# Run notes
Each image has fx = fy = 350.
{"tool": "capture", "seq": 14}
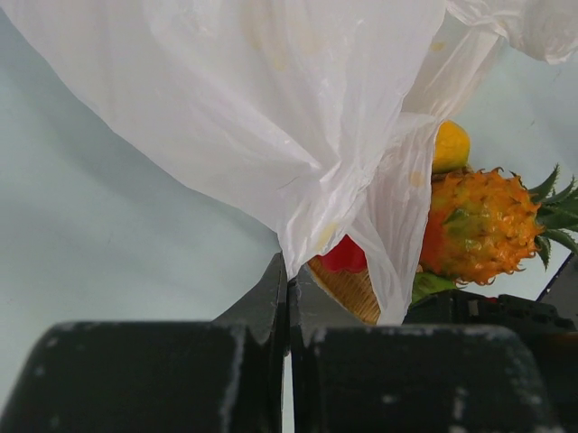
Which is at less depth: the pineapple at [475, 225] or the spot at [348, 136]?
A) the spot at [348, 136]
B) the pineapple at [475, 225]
A)
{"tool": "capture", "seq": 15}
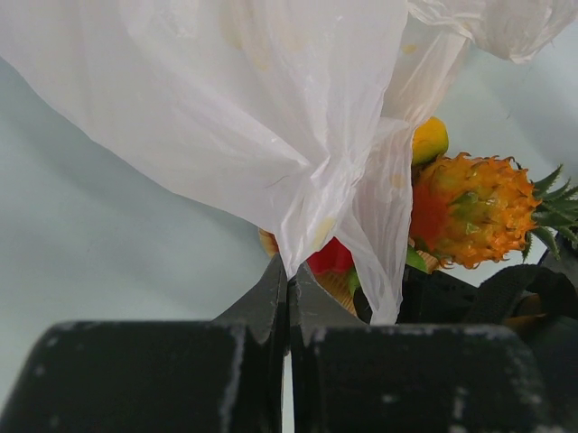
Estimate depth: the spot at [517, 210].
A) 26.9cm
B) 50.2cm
A)
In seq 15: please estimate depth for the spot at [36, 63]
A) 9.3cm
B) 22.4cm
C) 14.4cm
B)
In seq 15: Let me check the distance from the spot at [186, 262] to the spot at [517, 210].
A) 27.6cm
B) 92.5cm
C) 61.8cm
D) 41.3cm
A)
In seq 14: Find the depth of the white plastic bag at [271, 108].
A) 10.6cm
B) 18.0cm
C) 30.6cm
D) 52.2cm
B)
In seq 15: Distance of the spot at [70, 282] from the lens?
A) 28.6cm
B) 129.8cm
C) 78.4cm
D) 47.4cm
A)
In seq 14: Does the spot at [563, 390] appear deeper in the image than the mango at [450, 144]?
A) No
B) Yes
A)
